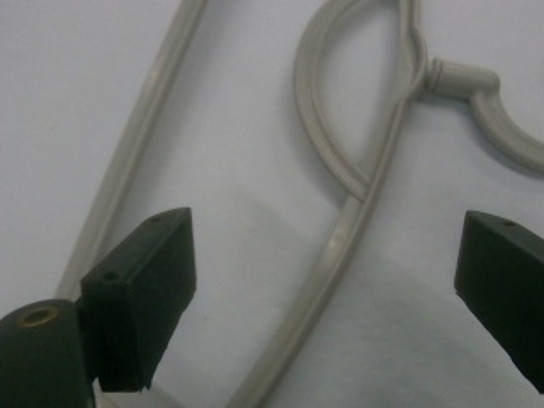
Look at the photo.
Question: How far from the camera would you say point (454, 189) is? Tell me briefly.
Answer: Somewhere near 136 millimeters.

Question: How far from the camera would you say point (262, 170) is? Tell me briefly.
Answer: Somewhere near 148 millimeters.

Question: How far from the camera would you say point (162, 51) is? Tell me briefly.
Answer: Somewhere near 177 millimeters.

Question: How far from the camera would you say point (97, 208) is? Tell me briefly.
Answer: Somewhere near 151 millimeters.

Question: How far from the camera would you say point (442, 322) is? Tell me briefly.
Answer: Somewhere near 120 millimeters.

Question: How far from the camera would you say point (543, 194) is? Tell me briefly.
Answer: Somewhere near 132 millimeters.

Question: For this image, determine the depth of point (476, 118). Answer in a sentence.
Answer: It's 142 millimeters away.

